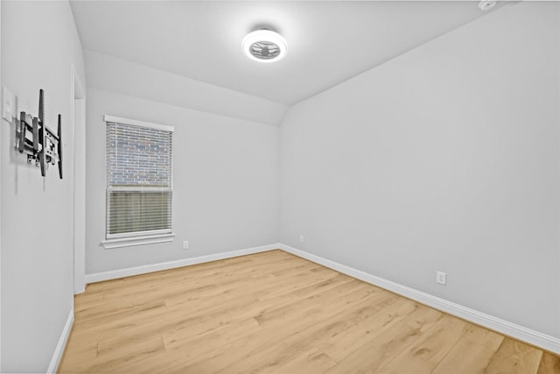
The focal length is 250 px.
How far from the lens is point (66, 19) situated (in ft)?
6.53

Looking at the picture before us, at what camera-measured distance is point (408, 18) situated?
2318 millimetres

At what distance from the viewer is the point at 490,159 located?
225cm

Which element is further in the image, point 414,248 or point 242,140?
point 242,140

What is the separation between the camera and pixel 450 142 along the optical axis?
98.7 inches

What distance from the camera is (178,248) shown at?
12.4 ft

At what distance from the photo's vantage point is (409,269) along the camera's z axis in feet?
9.25

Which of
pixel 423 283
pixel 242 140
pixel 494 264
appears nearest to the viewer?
pixel 494 264

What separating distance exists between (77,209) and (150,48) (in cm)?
201

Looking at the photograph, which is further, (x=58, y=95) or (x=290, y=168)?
(x=290, y=168)

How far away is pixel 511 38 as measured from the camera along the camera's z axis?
2129 mm

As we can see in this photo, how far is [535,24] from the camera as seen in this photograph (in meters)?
2.01

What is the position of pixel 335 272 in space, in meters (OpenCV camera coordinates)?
(0.81, 1.24, 3.59)

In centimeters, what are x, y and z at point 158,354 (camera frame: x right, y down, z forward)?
(-89, 123, 183)

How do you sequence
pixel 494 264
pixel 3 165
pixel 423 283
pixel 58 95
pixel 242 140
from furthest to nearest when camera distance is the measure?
pixel 242 140, pixel 423 283, pixel 494 264, pixel 58 95, pixel 3 165

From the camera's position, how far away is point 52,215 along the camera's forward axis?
1.61 metres

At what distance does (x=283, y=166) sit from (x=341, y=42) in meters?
2.53

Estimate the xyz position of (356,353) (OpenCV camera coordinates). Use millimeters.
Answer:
(580, 1258, 1876)

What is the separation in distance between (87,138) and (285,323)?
10.5 feet

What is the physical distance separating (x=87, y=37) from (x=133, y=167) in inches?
61.1

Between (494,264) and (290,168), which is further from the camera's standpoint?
(290,168)

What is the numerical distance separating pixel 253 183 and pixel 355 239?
2080 mm

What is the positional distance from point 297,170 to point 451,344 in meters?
3.12
